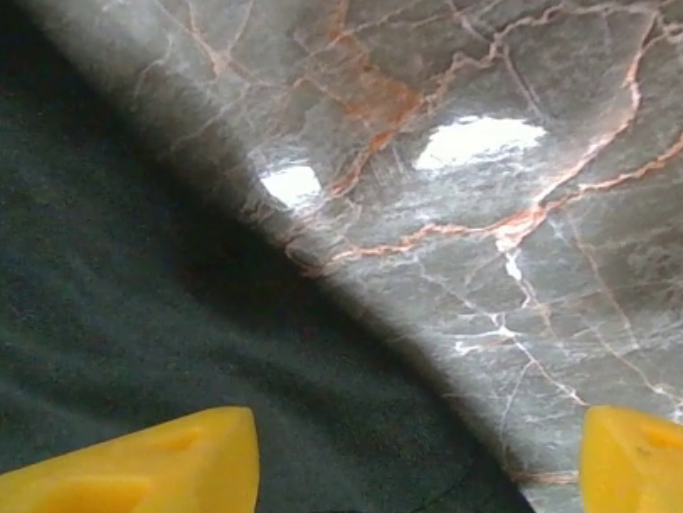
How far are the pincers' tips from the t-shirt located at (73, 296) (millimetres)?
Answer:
66
